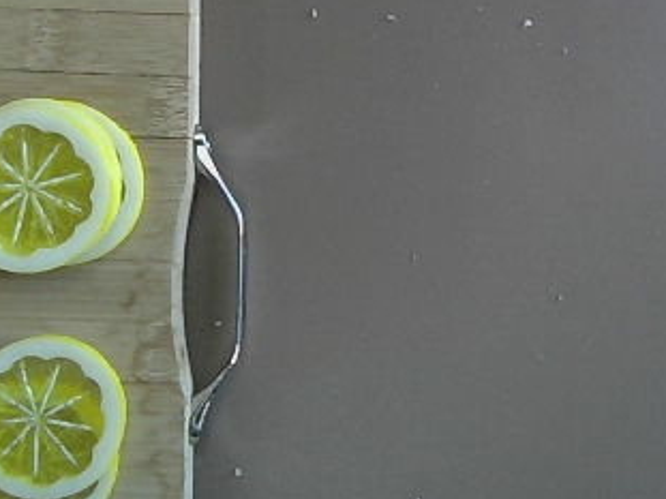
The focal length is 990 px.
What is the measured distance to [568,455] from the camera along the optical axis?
0.389m

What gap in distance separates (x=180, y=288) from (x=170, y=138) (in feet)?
0.186

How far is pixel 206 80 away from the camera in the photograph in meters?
0.375

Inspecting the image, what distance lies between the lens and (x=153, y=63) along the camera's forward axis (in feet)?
1.174

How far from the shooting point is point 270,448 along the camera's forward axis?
393 mm

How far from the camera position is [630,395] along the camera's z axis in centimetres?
38.5

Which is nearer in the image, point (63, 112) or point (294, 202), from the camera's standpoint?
point (63, 112)

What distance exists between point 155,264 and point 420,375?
0.359 ft

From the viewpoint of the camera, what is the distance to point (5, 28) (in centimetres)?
35.8

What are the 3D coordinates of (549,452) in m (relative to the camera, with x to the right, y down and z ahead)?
(0.084, 0.079, 0.389)

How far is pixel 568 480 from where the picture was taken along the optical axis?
391 millimetres

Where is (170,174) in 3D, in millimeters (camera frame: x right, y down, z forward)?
(-59, -27, 363)

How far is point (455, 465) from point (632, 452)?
0.229 ft

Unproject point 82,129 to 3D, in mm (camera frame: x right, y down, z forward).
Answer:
(-87, -42, 349)

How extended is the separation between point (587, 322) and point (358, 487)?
10.9cm

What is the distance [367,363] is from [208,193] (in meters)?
0.089

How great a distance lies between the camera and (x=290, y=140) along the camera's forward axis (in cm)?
37.7

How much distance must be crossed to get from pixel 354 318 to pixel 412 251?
34 mm

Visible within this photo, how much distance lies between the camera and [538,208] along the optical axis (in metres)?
0.377

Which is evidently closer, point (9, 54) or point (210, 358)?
point (9, 54)
